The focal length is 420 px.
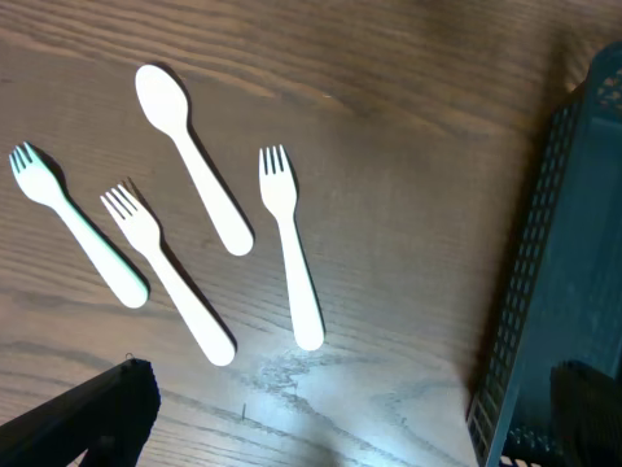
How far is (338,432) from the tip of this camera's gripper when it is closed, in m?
0.267

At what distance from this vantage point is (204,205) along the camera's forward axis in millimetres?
339

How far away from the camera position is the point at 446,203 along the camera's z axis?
0.319 metres

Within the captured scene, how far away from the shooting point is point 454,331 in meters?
0.320

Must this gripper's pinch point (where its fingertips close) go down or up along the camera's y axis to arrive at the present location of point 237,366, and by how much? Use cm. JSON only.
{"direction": "down", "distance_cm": 7.1}

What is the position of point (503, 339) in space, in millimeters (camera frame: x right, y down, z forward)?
(136, 74, 285)

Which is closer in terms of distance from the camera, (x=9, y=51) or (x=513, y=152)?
(x=513, y=152)

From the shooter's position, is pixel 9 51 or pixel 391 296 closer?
pixel 391 296

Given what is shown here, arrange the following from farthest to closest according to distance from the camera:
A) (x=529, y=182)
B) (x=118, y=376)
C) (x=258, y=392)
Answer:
1. (x=258, y=392)
2. (x=529, y=182)
3. (x=118, y=376)

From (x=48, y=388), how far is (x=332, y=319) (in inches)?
9.29

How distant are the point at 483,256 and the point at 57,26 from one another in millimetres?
382

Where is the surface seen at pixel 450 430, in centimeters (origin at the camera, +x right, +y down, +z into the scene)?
(11.0, 15.5, 32.1)

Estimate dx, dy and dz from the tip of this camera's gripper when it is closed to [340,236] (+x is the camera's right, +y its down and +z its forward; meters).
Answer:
(0.016, -0.031, 0.233)

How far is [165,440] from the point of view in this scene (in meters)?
0.346

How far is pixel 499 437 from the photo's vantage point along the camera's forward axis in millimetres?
240

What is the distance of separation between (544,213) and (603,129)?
0.106m

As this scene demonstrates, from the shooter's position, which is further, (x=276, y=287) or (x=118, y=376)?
(x=276, y=287)

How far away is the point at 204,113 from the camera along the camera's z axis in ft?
1.108

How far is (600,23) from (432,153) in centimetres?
16.4

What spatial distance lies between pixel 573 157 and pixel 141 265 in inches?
12.41

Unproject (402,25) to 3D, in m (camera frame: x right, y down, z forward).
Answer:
(0.071, -0.162, 0.321)

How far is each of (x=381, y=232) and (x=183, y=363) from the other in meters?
0.188

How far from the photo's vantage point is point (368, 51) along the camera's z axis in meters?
0.324

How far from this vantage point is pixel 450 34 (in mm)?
317

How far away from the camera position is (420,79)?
32.0cm

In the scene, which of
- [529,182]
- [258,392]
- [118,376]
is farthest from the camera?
[258,392]

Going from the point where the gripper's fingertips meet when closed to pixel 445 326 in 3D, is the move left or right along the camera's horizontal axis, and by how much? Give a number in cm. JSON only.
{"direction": "right", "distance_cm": 9.8}
